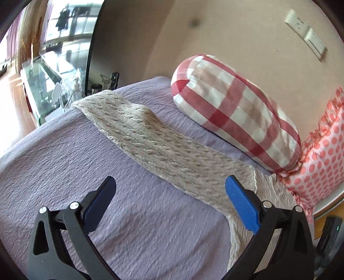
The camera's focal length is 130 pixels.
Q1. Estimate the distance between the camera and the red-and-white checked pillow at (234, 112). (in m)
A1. 0.251 meters

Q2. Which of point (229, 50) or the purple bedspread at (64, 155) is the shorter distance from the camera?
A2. the purple bedspread at (64, 155)

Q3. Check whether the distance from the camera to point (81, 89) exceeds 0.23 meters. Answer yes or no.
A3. yes

